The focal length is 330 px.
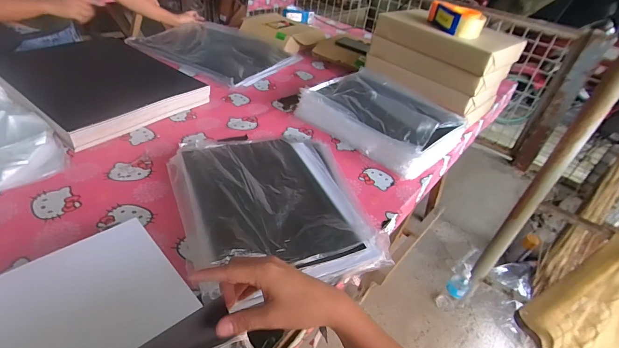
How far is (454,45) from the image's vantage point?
983 millimetres

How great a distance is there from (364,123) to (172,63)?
0.745 meters

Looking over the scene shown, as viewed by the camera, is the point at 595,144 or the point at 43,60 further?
the point at 595,144

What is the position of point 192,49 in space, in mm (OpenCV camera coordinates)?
(-458, -489, 1312)

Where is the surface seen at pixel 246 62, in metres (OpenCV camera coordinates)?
(-0.236, -0.415, 1.247)

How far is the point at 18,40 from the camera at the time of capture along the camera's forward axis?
1.198 m

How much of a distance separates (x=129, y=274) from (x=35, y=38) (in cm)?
120.8

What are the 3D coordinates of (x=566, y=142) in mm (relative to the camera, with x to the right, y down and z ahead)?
(817, -99, 1066)

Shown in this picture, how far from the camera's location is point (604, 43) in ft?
4.432

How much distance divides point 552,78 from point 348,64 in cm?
96.2

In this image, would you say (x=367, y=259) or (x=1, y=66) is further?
(x=1, y=66)

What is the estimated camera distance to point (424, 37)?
1.037m

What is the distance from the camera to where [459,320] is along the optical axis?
1.623m

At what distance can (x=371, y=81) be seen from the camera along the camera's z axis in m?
1.038

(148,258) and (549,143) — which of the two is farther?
(549,143)

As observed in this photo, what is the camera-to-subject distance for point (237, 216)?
1.987ft

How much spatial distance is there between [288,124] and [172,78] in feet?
1.566

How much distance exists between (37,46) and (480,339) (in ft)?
7.244

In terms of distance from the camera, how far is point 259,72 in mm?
1225

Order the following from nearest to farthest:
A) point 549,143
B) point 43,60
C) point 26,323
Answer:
point 26,323
point 43,60
point 549,143

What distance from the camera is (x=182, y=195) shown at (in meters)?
0.663

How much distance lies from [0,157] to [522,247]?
226.8 cm

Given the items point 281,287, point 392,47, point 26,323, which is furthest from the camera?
point 392,47
